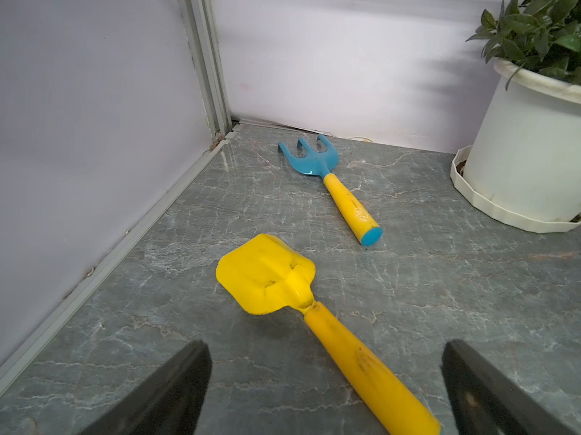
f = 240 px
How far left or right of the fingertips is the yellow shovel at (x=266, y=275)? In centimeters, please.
4.5 cm to the left
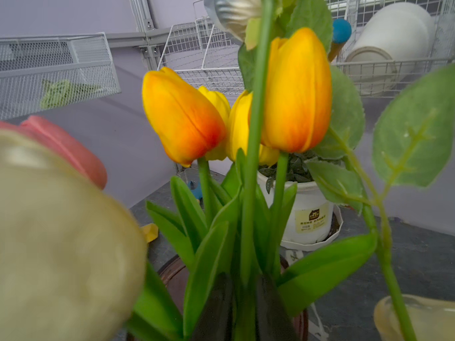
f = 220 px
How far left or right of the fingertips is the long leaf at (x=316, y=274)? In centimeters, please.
3.4 cm to the right
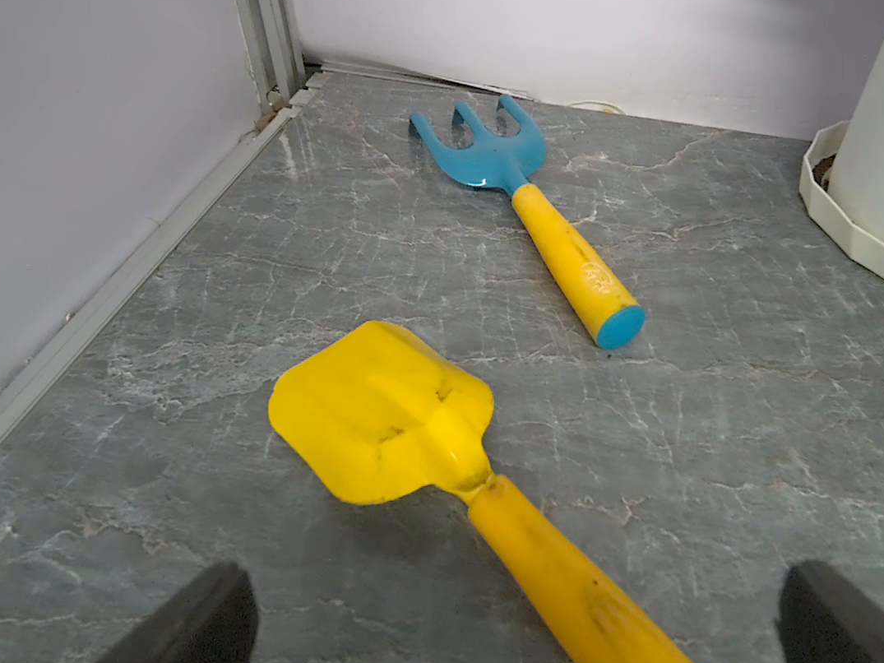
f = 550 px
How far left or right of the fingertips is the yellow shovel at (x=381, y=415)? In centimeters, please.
4.5 cm to the left
